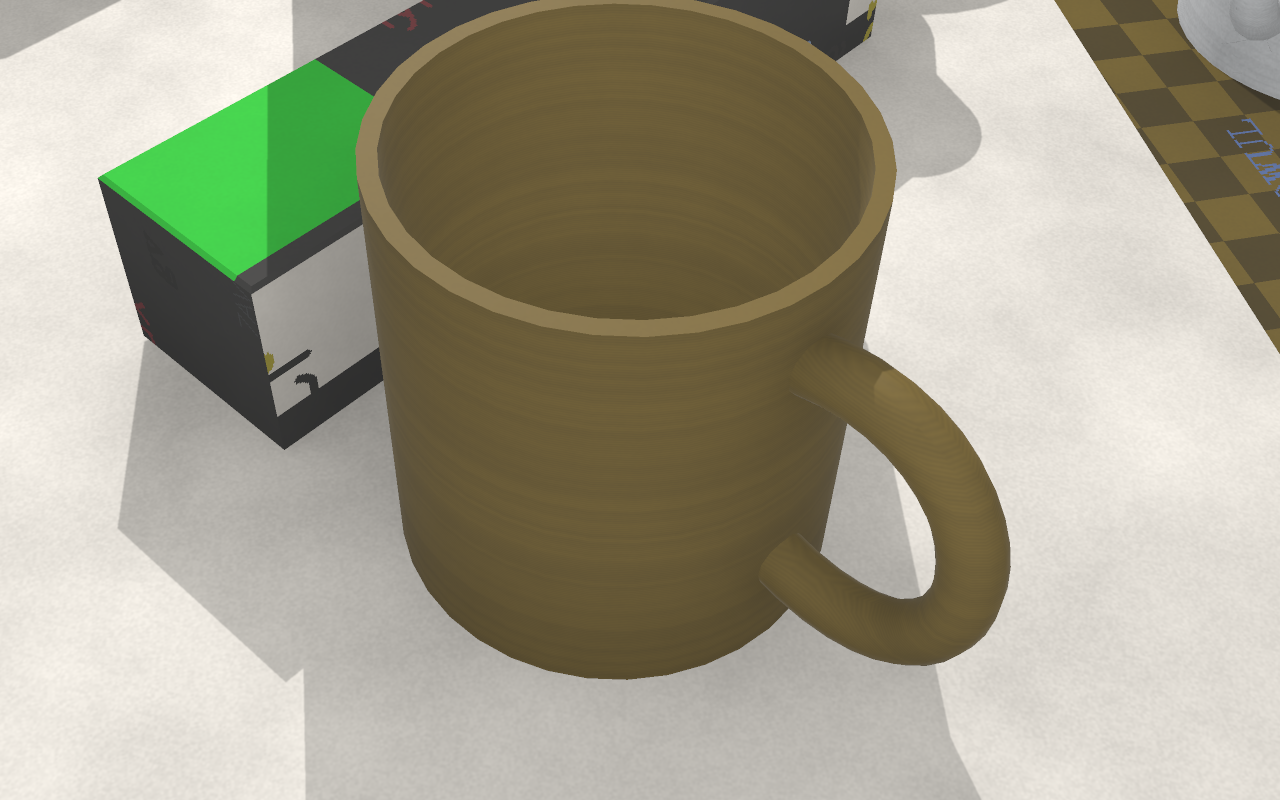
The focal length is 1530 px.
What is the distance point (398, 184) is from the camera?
23.2 centimetres

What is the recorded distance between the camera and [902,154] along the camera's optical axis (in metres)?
0.346

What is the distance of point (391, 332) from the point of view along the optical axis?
0.717 feet

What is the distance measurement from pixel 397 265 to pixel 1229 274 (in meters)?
0.199

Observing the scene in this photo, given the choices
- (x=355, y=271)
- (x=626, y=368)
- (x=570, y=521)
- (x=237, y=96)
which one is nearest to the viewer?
(x=626, y=368)

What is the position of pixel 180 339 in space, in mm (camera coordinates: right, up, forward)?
(-86, 11, 286)

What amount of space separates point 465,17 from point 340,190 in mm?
57

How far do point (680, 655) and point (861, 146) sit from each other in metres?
0.087

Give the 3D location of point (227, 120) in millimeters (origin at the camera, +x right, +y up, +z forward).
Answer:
(-76, 51, 280)

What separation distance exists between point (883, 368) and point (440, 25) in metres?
0.142

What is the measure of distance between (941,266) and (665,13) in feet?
0.344

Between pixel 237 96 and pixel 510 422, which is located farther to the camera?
pixel 237 96

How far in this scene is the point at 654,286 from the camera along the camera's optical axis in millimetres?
286

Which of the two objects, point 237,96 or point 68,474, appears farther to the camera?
point 237,96

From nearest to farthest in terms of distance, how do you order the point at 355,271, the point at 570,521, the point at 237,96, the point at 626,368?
the point at 626,368 < the point at 570,521 < the point at 355,271 < the point at 237,96

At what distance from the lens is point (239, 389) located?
0.917 ft

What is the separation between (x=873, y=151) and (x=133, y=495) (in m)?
0.146

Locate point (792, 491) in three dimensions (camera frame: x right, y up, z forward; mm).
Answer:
(23, -14, 232)

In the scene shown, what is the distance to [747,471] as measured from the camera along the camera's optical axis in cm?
21.9

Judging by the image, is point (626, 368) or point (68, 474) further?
point (68, 474)

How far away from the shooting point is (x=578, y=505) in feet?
0.715

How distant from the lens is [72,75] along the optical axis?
13.99 inches

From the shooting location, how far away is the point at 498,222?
26.5 centimetres
